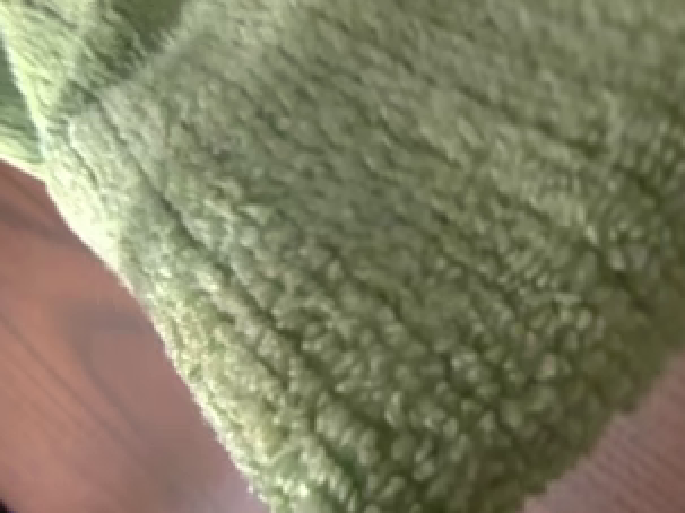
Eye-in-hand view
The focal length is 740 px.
Query: Tell me how far into the scene the surface at column 152, row 511 sits, measured from the camera. (in cm)
Result: about 30.2 cm
Query: In terms of distance from the camera, by what margin does the surface at column 148, row 487 exceed the surface at column 602, row 240, in cm?
Result: about 20.8 cm
Query: depth from camera for the surface at column 672, row 213
(in cm)
Result: about 8.7 cm
Query: Check whether the surface at column 584, row 324 lies at a greater depth than the surface at column 5, row 236. Return a boolean.
Result: false
Query: Find the distance between the surface at column 148, row 487 and the surface at column 5, row 236. (in cm)
Result: about 11.1 cm
Query: Please tell me the depth of the surface at column 48, row 317 as seen from the camera. (in cm)
Result: about 28.5 cm
